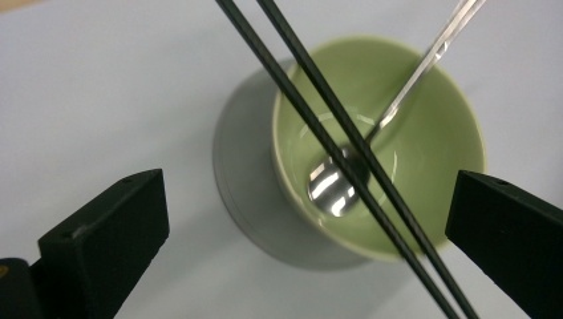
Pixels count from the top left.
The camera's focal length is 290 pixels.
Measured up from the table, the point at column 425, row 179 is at 1.3 in.
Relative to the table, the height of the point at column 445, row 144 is 1.9 in.
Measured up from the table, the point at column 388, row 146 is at 0.7 in.
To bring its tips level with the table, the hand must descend 3.4 in.
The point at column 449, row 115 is 2.3 in above the table.
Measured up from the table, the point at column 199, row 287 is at 0.0 in.
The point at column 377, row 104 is 1.1 in above the table.
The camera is 7.6 in above the table.
